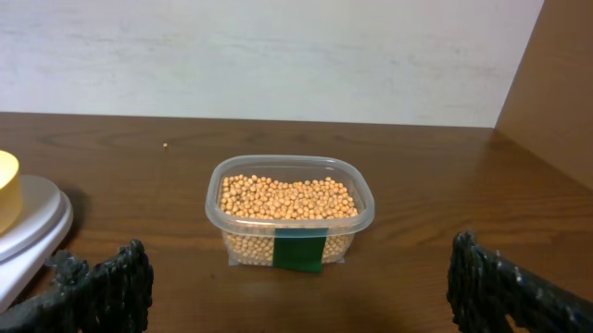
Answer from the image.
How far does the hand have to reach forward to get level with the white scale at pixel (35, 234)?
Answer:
Approximately 14.5 centimetres.
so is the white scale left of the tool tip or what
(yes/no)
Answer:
Yes.
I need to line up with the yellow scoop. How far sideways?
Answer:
Left: 25.0 centimetres.
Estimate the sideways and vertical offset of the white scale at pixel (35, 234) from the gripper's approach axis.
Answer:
Left: 23.4 centimetres, then down: 9.8 centimetres.
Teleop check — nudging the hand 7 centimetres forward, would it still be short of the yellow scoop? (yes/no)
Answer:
Yes.
